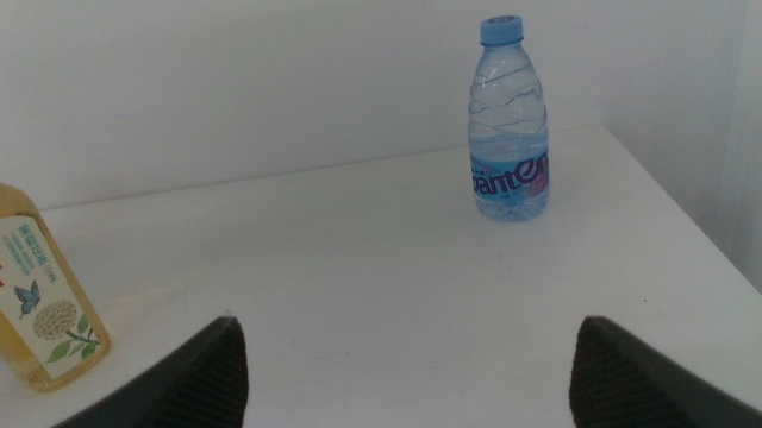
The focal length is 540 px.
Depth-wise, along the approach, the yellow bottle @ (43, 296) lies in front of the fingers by 0.21 m.
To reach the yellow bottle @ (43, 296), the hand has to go left.
